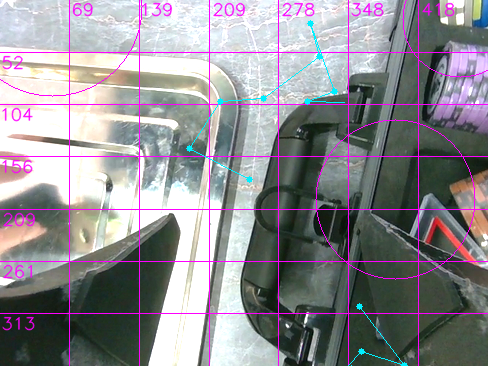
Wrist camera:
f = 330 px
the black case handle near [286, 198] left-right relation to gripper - right
